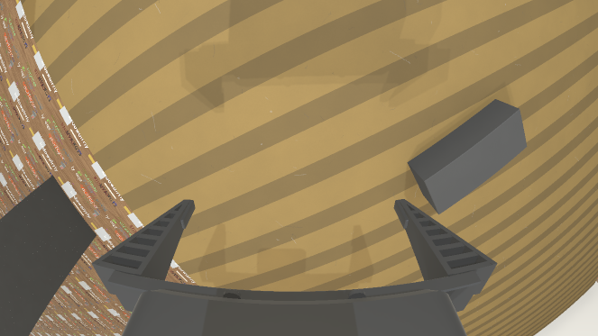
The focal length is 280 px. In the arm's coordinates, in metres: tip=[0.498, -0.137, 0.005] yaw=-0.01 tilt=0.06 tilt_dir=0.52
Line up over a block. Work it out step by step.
Block: pixel (469, 155)
Where the gripper would land: (289, 148)
Error right in the picture ≈ 0.121 m
Error up in the picture ≈ 0.003 m
Picture right, in the arm's axes = (cos(yaw), sin(yaw)) = (cos(-0.01), sin(-0.01)) = (1.000, -0.010)
Picture up, in the arm's axes = (-sin(yaw), cos(yaw)) = (0.010, 1.000)
Move = error right * picture right + error up * picture up = 0.121 * (1.000, -0.010) + 0.003 * (0.010, 1.000) = (0.121, 0.002) m
New position = tip + move = (0.498, -0.137) + (0.121, 0.002) = (0.619, -0.135) m
Length of the move = sqrt(0.121^2 + 0.002^2) = 0.121 m
Lined up before the move (within 0.02 m)? 0.121 >= 0.02, so no
